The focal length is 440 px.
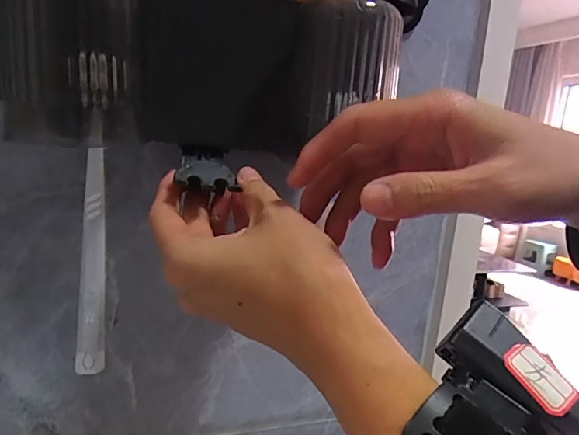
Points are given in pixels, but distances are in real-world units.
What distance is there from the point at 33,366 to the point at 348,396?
0.300m

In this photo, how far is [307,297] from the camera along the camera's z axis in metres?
0.188

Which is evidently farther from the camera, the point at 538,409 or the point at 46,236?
the point at 46,236

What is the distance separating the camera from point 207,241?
215 millimetres

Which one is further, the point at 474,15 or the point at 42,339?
the point at 474,15

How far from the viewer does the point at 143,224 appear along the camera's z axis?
366 millimetres

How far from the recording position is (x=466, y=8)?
0.428 m

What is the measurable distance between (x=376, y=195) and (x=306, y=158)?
39 mm

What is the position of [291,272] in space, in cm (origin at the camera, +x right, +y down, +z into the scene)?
(0.1, 2.4, 19.4)

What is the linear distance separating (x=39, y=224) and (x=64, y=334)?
0.308 feet

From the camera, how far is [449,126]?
199 mm

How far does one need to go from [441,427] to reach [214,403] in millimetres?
310

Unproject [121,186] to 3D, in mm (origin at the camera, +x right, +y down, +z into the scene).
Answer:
(-131, -24, 345)

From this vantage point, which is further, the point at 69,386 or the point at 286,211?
the point at 69,386

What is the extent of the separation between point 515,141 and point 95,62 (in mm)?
210

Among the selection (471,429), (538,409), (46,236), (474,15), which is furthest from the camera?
(474,15)

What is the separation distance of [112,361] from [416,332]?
12.16 inches

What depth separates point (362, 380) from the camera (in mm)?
168

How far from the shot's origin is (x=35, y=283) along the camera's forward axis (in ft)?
1.135

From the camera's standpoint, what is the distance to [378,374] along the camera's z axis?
0.550 ft

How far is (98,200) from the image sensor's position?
0.250 metres

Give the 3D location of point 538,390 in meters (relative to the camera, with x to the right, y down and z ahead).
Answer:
(0.100, 0.070, 0.178)

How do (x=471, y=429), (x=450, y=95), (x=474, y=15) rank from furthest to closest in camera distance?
(x=474, y=15)
(x=450, y=95)
(x=471, y=429)
